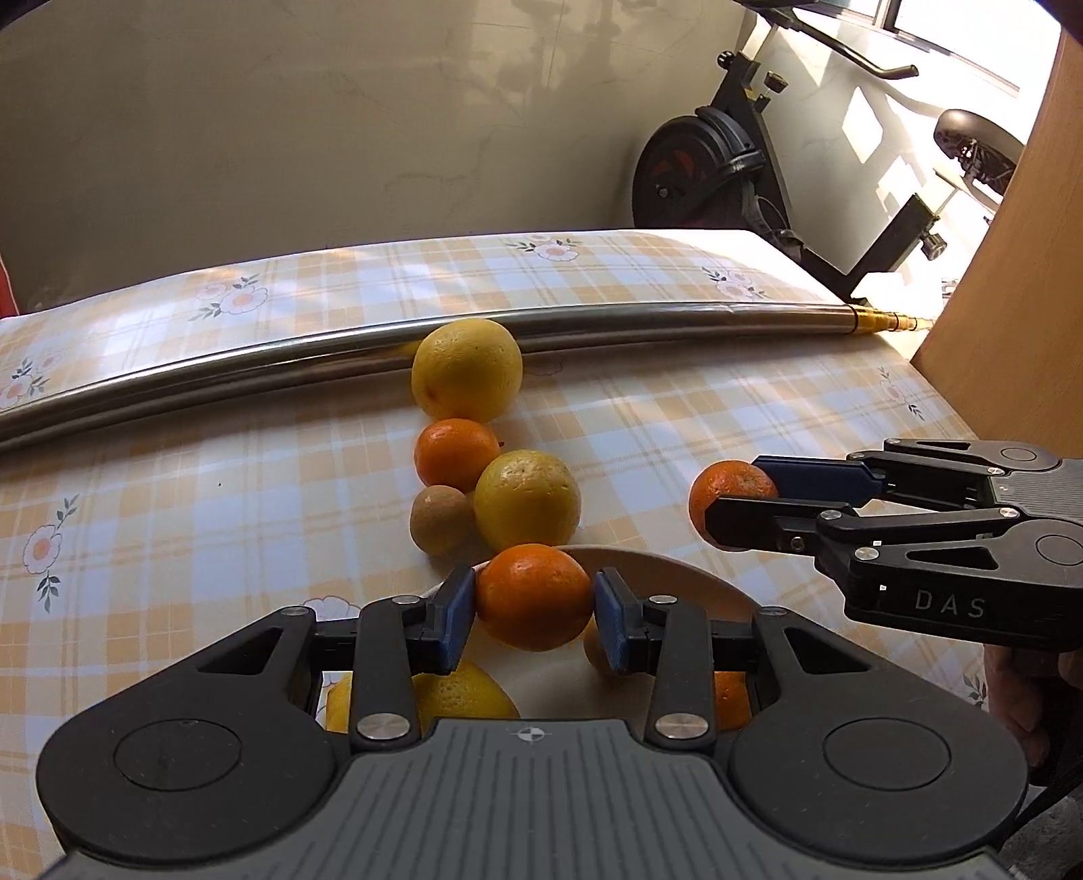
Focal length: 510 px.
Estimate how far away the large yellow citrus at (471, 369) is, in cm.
25.5
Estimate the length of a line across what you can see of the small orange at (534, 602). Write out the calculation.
True size: about 3.1 cm
Opposite edges: (534, 543), (534, 650)
Size in pixels = 650 - 543 = 107 px
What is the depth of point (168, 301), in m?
0.321
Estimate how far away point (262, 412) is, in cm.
25.7
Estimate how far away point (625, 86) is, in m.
1.174
